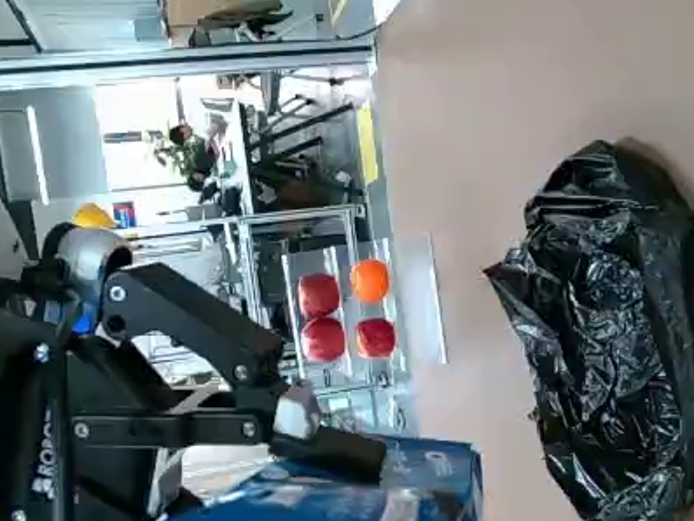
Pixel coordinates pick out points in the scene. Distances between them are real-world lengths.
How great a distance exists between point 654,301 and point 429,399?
31.09 inches

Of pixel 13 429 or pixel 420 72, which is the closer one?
pixel 13 429

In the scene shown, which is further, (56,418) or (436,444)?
(436,444)

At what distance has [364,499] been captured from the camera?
6.01 inches

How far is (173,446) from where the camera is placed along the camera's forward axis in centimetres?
24.1

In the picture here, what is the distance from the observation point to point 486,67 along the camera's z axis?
2.956 ft

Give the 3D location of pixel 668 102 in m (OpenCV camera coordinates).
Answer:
(0.273, -0.134, 0.578)

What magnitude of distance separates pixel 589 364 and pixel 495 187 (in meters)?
0.293

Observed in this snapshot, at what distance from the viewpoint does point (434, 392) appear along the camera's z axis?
48.48 inches

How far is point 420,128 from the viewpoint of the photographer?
1.163m

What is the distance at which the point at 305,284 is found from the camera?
3.872ft

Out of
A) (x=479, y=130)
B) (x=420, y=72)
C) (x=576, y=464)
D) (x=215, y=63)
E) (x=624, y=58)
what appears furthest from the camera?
(x=215, y=63)

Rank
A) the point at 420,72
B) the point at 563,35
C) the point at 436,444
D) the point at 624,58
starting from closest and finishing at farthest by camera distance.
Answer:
the point at 436,444 < the point at 624,58 < the point at 563,35 < the point at 420,72

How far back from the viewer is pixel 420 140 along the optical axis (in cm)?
116.9

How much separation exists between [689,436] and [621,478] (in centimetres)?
11.6

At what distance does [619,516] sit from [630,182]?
294mm

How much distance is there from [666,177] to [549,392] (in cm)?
30.6

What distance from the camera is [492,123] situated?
0.906 meters

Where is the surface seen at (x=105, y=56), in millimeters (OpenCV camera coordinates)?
(-408, -343, 1195)

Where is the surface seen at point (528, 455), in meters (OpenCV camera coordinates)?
(0.249, 0.266, 0.896)

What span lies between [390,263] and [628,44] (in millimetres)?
621

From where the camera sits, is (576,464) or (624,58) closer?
(624,58)

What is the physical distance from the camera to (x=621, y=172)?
590mm
